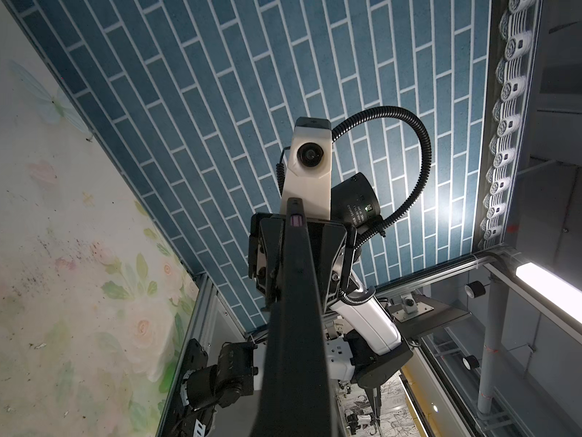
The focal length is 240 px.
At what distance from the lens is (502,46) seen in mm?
556

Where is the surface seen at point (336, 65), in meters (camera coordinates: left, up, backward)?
(-0.097, 0.299, -0.541)

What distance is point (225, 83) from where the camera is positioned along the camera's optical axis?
0.533 meters

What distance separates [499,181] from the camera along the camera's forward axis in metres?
0.694

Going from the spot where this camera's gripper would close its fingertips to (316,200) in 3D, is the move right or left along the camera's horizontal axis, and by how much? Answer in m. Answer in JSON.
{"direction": "right", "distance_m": 0.020}

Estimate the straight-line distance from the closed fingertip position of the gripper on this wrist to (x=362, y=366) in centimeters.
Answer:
41.0

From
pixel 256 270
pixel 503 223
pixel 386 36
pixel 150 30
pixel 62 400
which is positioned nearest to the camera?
pixel 256 270

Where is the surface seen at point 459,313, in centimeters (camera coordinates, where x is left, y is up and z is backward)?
(-47.3, -25.0, -66.2)

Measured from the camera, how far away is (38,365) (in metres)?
0.262

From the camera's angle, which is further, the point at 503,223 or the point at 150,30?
the point at 503,223

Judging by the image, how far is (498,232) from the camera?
0.775 meters

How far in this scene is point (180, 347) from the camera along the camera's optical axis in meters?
0.499

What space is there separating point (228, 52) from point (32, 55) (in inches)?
12.18

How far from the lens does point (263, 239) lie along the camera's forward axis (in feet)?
0.618

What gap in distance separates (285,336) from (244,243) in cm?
64.6

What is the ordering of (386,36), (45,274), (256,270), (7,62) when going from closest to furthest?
1. (256,270)
2. (45,274)
3. (7,62)
4. (386,36)

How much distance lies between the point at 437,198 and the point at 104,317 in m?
0.797

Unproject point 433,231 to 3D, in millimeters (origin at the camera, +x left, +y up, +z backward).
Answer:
(-437, -40, -745)

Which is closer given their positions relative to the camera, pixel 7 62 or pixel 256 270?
pixel 256 270

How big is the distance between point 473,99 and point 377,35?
27.9cm

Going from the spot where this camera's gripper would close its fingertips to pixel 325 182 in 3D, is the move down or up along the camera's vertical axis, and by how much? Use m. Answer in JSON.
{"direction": "up", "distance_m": 0.083}

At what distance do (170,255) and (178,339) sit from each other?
0.184 m

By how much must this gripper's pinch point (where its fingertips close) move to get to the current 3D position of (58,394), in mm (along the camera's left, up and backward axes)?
(267, -130, -179)

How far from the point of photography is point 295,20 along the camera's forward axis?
19.86 inches

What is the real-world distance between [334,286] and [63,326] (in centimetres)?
35.1

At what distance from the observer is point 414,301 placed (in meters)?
0.796

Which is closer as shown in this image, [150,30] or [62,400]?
[62,400]
